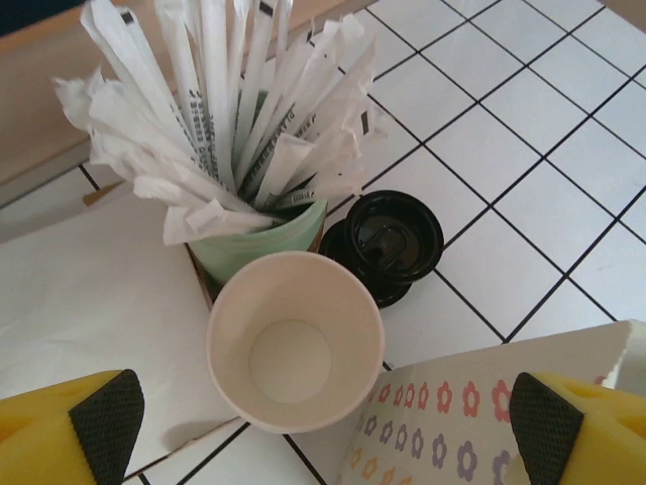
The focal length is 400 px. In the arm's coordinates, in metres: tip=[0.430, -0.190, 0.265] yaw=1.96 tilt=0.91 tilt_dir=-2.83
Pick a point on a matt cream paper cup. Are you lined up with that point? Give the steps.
Matt cream paper cup: pixel (295, 338)
Spot straight below the gripper: (302, 412)
Error right in the image ~ -0.004 m
Error up in the image ~ 0.054 m
Image right, in the arm's axes = (cos(yaw), sin(yaw)) = (cos(1.96), sin(1.96)) = (-0.379, 0.925)
Image up, in the arm's axes = (-sin(yaw), cos(yaw)) = (-0.925, -0.379)
Move = error right * image right + error up * image up = -0.004 * (-0.379, 0.925) + 0.054 * (-0.925, -0.379) = (-0.048, -0.024) m
Target = tip + move = (0.430, -0.190) + (-0.048, -0.024) = (0.382, -0.214) m
Distance to move = sqrt((-0.048)**2 + (-0.024)**2) = 0.054 m
Lined up (within 0.02 m)? 0.054 >= 0.02, so no
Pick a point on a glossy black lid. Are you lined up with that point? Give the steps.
Glossy black lid: pixel (389, 243)
Spot straight below the gripper: (302, 412)
Error right in the image ~ 0.080 m
Error up in the image ~ 0.149 m
Image right, in the arm's axes = (cos(yaw), sin(yaw)) = (cos(1.96), sin(1.96)) = (-0.379, 0.925)
Image up, in the arm's axes = (-sin(yaw), cos(yaw)) = (-0.925, -0.379)
Move = error right * image right + error up * image up = 0.080 * (-0.379, 0.925) + 0.149 * (-0.925, -0.379) = (-0.168, 0.018) m
Target = tip + move = (0.430, -0.190) + (-0.168, 0.018) = (0.262, -0.172) m
Distance to move = sqrt((-0.168)**2 + 0.018**2) = 0.169 m
Lined up (within 0.02 m)? 0.169 >= 0.02, so no
